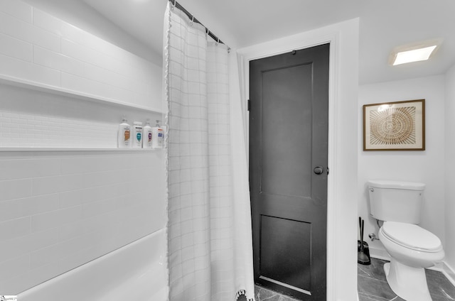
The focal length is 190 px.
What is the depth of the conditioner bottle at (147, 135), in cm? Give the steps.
Endpoints: (147, 119), (147, 148)
Real size ≈ 27.0 cm
Apparent size = 148 − 119 = 29 px
Distance = focal length × real size ÷ apparent size = 190 × 27.0 ÷ 29 = 176.9 cm
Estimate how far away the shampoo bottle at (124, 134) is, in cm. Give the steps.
Endpoints: (124, 117), (124, 148)
Real size ≈ 25.7 cm
Apparent size = 148 − 117 = 31 px
Distance = focal length × real size ÷ apparent size = 190 × 25.7 ÷ 31 = 157.5 cm
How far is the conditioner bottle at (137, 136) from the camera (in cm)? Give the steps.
Endpoints: (137, 121), (136, 148)
Real size ≈ 23.7 cm
Apparent size = √((137 − 136)² + (148 − 121)²) = 27 px
Distance = focal length × real size ÷ apparent size = 190 × 23.7 ÷ 27 = 166.8 cm
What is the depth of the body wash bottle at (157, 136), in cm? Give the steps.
Endpoints: (158, 119), (157, 148)
Real size ≈ 27.1 cm
Apparent size = √((158 − 157)² + (148 − 119)²) = 29 px
Distance = focal length × real size ÷ apparent size = 190 × 27.1 ÷ 29 = 177.6 cm
